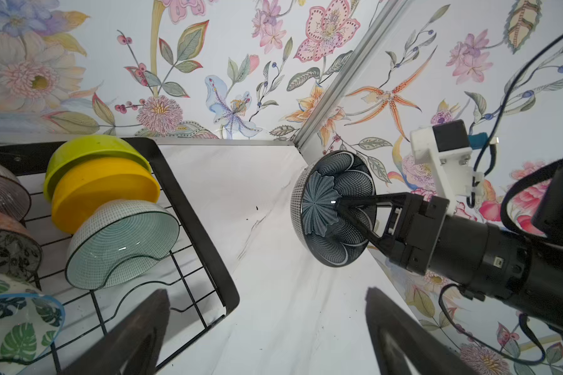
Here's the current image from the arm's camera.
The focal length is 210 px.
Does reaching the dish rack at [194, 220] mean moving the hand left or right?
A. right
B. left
B
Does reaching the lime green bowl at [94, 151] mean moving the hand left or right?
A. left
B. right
A
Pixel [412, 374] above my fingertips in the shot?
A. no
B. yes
A
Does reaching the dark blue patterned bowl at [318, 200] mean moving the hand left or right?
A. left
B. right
B
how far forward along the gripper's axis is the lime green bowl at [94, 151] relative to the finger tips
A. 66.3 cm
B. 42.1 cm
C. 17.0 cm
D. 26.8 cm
C
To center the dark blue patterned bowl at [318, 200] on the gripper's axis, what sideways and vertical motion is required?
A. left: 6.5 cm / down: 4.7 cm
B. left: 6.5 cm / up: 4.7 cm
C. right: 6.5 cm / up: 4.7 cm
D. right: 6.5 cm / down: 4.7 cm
D
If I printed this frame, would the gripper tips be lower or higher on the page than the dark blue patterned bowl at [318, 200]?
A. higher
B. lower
B
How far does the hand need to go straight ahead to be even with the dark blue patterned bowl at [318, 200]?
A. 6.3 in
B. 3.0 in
A
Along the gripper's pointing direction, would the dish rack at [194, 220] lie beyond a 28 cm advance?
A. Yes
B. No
B
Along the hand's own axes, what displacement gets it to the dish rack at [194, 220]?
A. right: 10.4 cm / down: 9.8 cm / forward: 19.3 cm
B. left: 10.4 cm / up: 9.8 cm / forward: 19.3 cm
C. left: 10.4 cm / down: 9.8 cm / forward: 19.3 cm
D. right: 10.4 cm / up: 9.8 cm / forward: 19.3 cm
C
